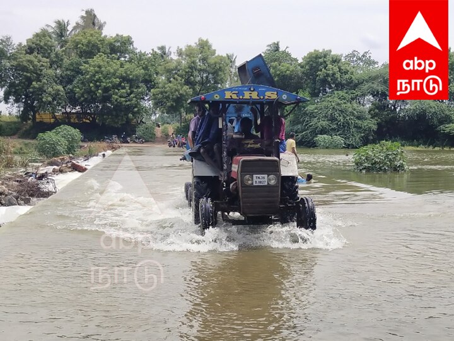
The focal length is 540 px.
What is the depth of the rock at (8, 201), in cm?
1256.2
